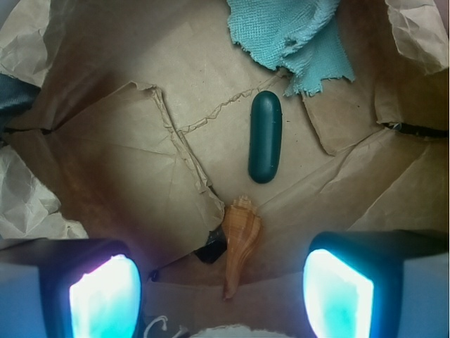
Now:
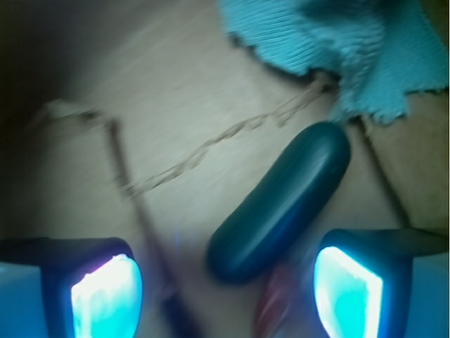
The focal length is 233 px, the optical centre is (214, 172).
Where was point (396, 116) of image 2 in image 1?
[316, 91]
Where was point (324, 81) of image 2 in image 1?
[284, 72]
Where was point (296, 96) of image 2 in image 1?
[269, 79]
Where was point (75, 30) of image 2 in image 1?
[130, 27]
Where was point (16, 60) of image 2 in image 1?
[89, 47]
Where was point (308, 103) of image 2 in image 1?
[275, 83]
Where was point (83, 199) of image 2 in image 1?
[145, 141]
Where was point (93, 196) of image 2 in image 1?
[153, 138]
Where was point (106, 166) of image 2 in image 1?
[160, 120]
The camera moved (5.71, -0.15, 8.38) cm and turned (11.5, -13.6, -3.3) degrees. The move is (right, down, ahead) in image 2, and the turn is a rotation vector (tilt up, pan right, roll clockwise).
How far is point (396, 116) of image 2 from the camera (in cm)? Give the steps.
In image 1: (316, 91)
Lens distortion: too large to triangulate
Estimated depth: about 8.6 cm
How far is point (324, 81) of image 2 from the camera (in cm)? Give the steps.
In image 1: (284, 72)
Lens distortion: small
Without the rotation = (284, 72) rotated by (-11.5, 13.6, 3.3) degrees = (348, 122)
Disparity in y = 122 - 81 = 41 px
Pixels from centre = 122 - 172 = -50 px
Depth = (focal length * move down - pixels from centre * move ahead) / disparity = (233 * (-0.15) - (-50) * 8.38) / 41 = (-34.95 - (-419)) / 41 = 384.05 / 41 = 9.4 cm
